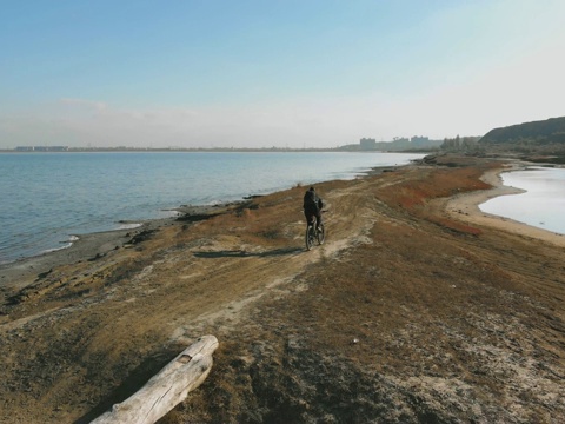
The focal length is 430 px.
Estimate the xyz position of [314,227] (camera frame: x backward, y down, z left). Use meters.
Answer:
(-18.65, 0.70, -1.44)

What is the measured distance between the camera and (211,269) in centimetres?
1593

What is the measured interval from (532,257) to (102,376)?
18068 mm

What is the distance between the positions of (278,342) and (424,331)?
3.49m

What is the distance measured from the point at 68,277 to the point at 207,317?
8.94 m

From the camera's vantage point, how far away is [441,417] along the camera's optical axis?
22.3 ft

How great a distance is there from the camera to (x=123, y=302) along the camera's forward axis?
12.9m

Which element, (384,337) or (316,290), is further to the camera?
(316,290)

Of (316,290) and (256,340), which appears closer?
(256,340)

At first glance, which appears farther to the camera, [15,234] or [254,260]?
[15,234]

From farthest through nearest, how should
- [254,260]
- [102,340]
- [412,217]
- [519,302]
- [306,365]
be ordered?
[412,217], [254,260], [519,302], [102,340], [306,365]

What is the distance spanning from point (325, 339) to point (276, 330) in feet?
4.14

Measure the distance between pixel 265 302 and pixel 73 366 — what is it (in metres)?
4.78

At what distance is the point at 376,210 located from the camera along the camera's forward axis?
1155 inches

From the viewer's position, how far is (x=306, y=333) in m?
9.83

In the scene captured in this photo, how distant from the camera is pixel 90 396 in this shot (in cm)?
832

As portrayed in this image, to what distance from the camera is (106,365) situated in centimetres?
914

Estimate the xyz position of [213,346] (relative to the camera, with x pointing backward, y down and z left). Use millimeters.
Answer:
(-9092, 2819, 1422)

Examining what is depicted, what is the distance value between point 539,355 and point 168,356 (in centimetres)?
789

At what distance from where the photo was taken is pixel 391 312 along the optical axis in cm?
1112

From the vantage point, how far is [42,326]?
37.8 ft

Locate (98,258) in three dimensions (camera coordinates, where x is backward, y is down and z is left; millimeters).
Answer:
(-21412, 2246, 8830)

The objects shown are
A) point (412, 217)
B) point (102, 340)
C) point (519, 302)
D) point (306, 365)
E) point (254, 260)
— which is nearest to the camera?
point (306, 365)
